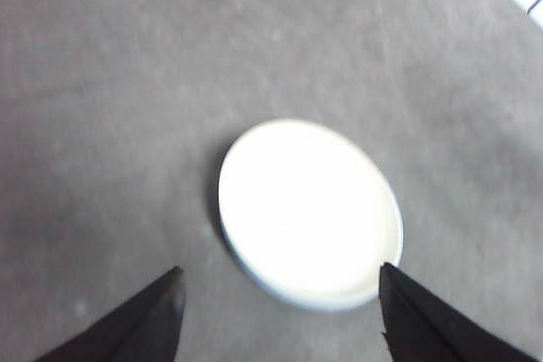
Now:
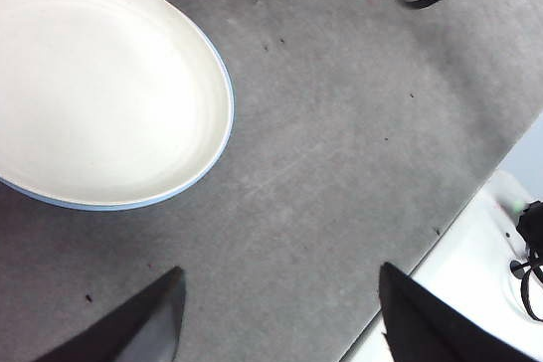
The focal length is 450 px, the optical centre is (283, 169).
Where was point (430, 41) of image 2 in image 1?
[498, 189]
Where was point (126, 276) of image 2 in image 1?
out of view
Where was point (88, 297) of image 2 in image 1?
out of view
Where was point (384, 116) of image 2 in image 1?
[450, 274]
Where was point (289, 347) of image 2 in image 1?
out of view
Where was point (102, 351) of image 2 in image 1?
on the gripper
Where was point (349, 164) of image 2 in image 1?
hidden
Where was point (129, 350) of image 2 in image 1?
on the gripper
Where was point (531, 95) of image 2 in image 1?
out of view
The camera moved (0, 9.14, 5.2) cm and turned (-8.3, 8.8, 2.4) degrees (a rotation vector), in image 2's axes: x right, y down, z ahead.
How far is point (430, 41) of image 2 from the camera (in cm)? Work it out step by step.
Match in image 1: (498, 189)
Lens distortion: small
With the camera's turn undone = (498, 189) rotated by (8.3, -8.8, -2.4) degrees = (418, 117)
Parallax in y = 117 − 41 = 76 px
Pixels from centre = 117 − 169 = -52 px
Depth = (focal length × move down − pixels from centre × move ahead) / parallax = (450 × 9.14 − (-52) × 5.2) / 76 = (4113 − (-270.4)) / 76 = 4383.4 / 76 = 57.7 cm
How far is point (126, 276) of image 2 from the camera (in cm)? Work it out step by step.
Match in image 1: out of view, so can't triangulate
Estimated depth ≈ 30.9 cm
